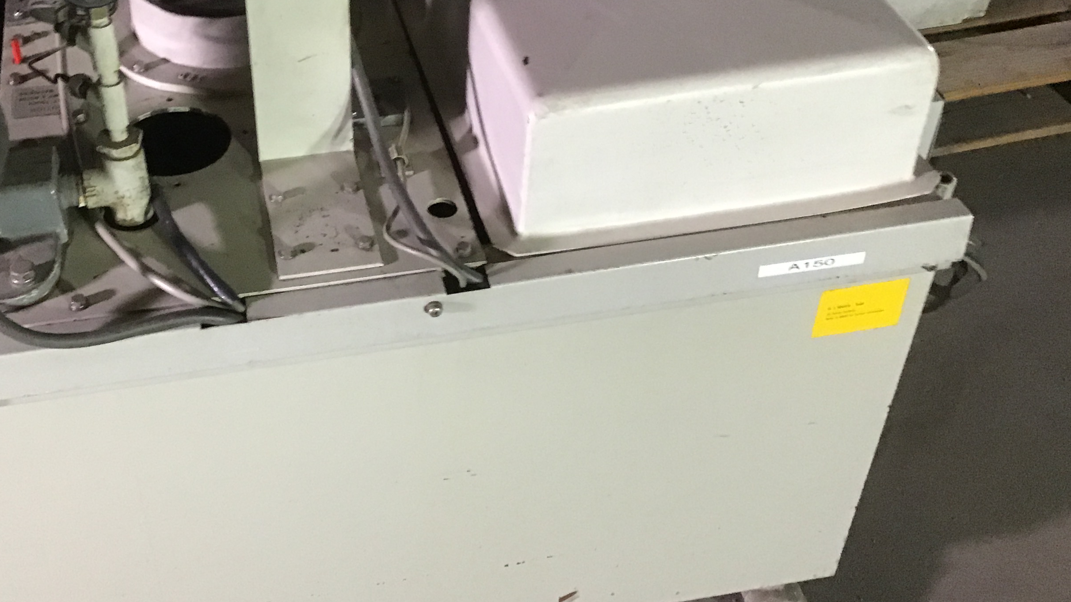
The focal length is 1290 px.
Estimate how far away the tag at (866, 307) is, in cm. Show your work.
Edge pixels: (811, 336), (909, 279)
Physical size ≈ 9.4 cm
Apparent size = √((909 - 811)² + (336 - 279)²) = 113 px
Depth = focal length · physical size / apparent size = 1290 · 9.4 / 113 = 107.3 cm
